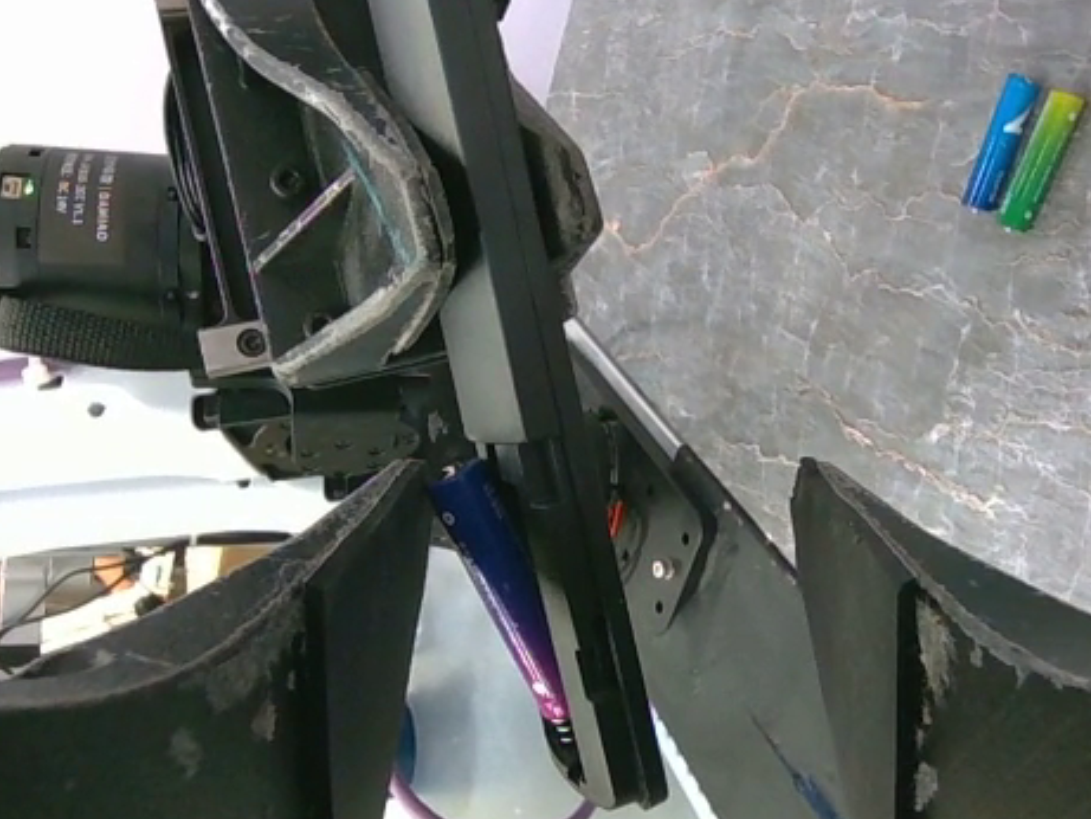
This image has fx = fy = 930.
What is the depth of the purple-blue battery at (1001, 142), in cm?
28.1
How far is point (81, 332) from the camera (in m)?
0.255
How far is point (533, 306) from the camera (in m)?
0.124
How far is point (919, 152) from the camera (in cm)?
33.3
